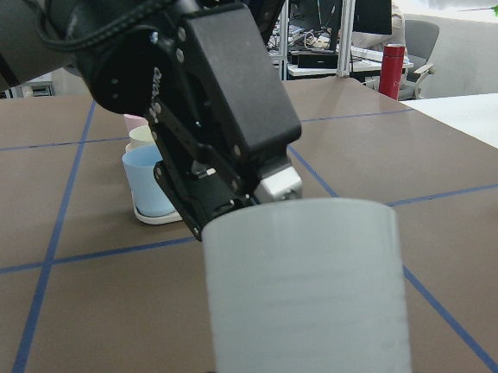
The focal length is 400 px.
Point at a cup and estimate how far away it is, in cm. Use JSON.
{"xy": [307, 305], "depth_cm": 11.7}
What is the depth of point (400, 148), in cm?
79.7
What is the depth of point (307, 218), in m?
0.121
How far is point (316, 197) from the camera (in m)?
0.616
